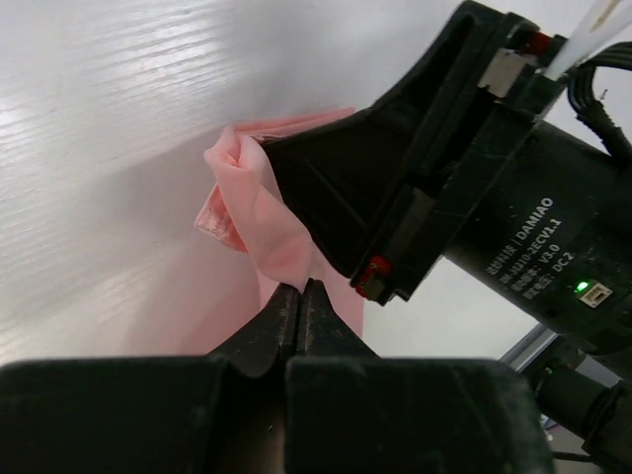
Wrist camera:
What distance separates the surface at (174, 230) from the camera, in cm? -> 18.7
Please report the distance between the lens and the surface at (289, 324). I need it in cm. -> 9.6
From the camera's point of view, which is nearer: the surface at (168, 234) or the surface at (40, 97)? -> surface at (40, 97)
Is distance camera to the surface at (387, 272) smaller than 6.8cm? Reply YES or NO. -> NO
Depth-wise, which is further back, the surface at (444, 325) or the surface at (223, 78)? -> surface at (444, 325)
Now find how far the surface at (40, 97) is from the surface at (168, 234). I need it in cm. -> 7.3
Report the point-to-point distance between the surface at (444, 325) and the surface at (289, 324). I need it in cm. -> 26.5
